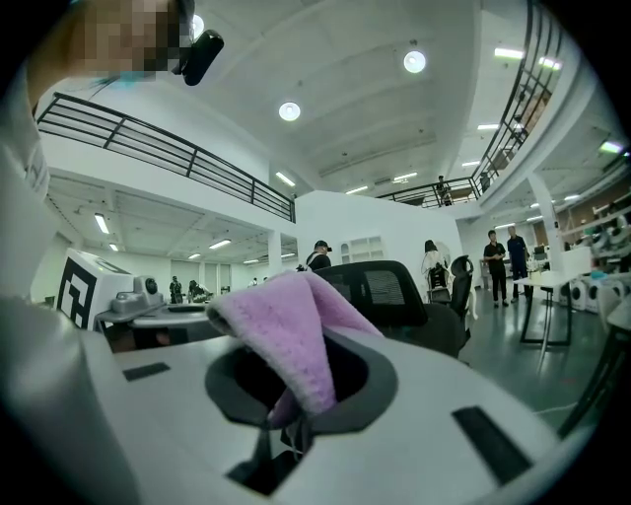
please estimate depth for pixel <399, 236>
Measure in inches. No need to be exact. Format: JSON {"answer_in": 109}
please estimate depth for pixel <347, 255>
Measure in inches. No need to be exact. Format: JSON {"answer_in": 124}
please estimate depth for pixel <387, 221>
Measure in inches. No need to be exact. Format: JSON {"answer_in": 115}
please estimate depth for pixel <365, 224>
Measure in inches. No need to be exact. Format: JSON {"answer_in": 123}
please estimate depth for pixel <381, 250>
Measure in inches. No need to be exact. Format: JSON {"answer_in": 111}
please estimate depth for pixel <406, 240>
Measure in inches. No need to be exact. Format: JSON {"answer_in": 106}
